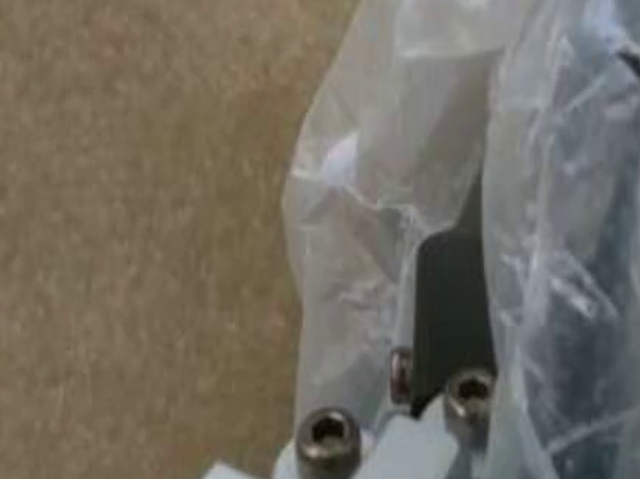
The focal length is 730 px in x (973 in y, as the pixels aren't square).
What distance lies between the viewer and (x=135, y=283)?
1.287ft

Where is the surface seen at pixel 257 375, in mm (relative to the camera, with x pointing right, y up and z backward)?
(-30, -53, -390)

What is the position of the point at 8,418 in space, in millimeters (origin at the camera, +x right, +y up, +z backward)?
(-138, -61, -358)

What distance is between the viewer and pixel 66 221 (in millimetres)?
395

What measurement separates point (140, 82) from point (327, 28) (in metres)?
0.120

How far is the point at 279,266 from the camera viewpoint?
16.26 inches

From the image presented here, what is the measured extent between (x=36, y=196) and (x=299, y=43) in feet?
0.545

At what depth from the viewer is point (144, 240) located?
40.1 cm

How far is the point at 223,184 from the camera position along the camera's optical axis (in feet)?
1.383

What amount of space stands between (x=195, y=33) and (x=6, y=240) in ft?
0.453

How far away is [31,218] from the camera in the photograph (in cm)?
39.2

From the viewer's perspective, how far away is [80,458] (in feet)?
1.175

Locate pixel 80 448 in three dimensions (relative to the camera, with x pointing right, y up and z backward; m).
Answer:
(-0.108, -0.073, -0.360)

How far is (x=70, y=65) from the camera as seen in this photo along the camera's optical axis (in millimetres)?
426

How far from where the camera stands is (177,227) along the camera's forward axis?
16.03 inches
